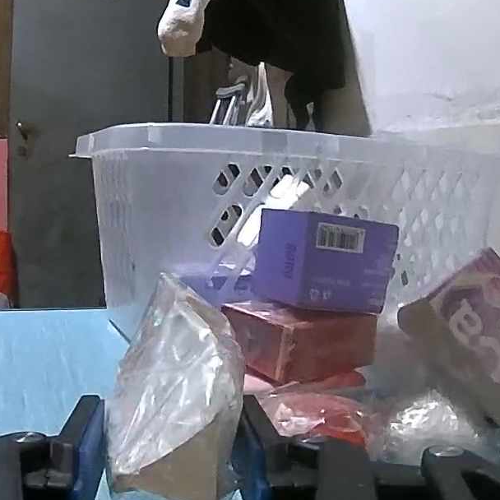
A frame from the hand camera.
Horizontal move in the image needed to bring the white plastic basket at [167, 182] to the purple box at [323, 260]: right.
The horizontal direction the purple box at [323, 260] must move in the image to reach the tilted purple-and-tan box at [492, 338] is right.
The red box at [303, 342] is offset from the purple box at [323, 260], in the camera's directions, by 1.0 cm left, 3.2 cm down and 0.8 cm back.
